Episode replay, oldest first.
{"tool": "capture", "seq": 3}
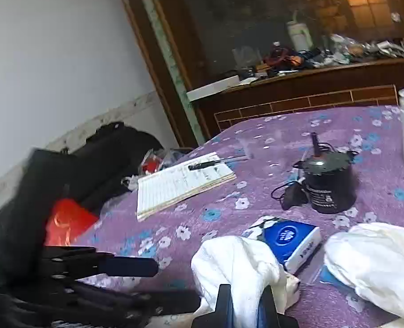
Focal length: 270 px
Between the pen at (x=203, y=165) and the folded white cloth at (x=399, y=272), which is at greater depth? the pen
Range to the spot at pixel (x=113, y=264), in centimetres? approx. 22.9 cm
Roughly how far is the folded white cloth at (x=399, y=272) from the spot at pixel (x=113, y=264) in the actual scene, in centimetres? approx. 22.7 cm
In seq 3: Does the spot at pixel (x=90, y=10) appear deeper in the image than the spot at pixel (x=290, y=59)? yes
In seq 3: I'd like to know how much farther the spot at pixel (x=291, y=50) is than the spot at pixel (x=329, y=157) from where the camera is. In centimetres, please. approx. 98.9 cm
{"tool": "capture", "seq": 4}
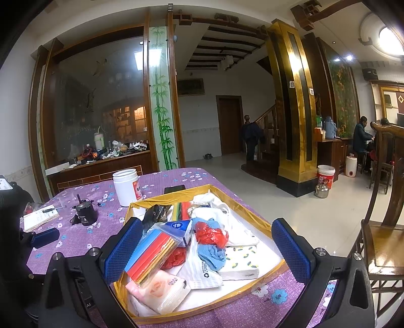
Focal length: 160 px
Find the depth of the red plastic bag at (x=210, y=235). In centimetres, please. approx. 18.8 cm
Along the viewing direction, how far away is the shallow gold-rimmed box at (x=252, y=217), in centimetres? approx. 25.6 cm
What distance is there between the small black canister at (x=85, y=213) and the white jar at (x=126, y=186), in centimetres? approx. 15.8 cm
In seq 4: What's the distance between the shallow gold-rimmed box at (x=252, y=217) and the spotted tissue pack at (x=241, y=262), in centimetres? approx. 9.9 cm
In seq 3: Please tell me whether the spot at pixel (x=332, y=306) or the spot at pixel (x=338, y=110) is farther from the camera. the spot at pixel (x=338, y=110)
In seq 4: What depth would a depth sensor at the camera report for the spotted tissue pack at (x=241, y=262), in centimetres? approx. 17.2 cm
